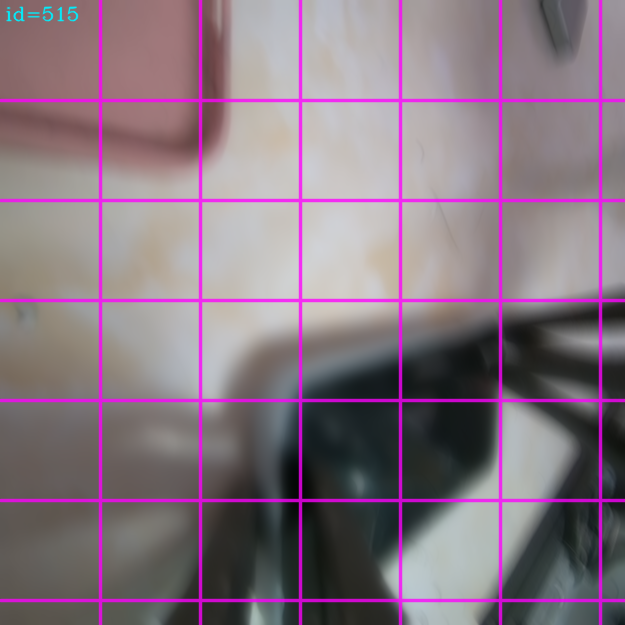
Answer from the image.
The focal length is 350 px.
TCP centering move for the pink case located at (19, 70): left by 0.045 m; up by 0.094 m
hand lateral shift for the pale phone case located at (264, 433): left by 0.003 m
